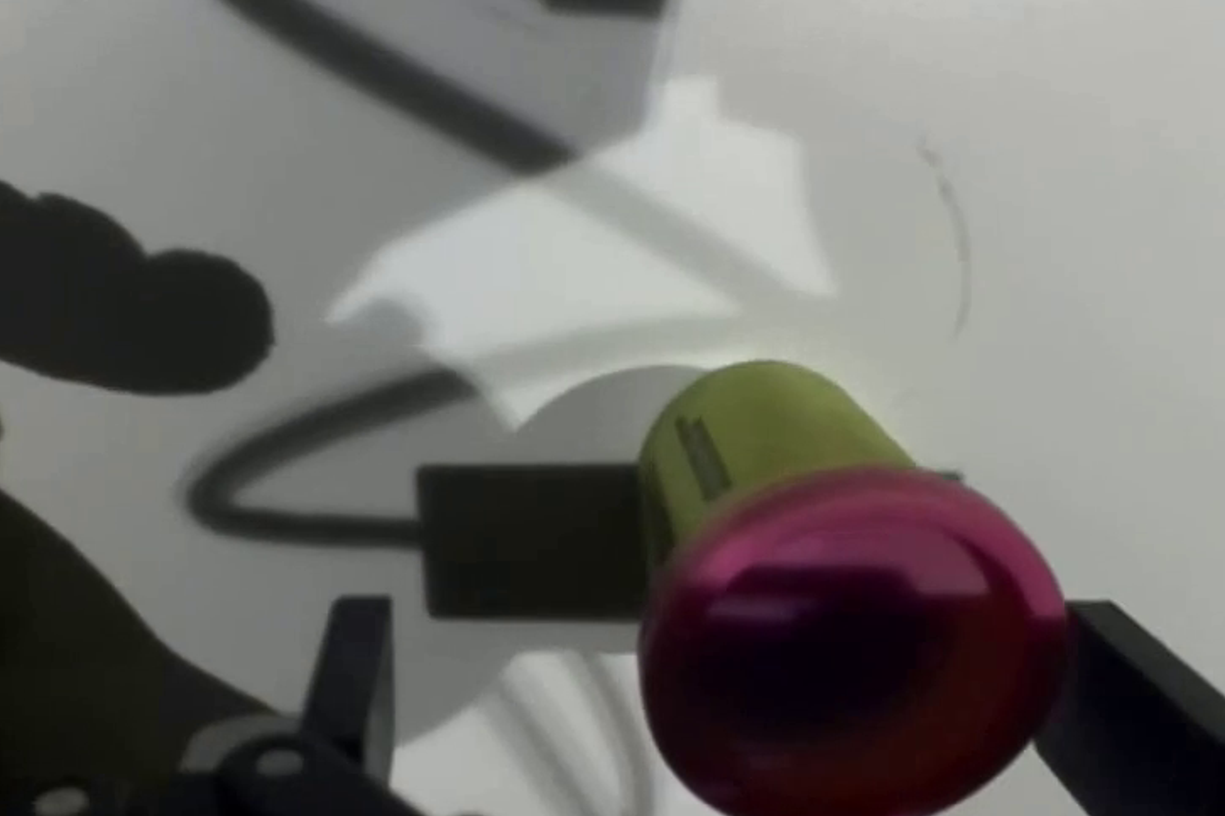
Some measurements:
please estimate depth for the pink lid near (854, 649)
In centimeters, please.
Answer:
14.9 cm.
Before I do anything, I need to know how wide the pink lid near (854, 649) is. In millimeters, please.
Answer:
50 mm.
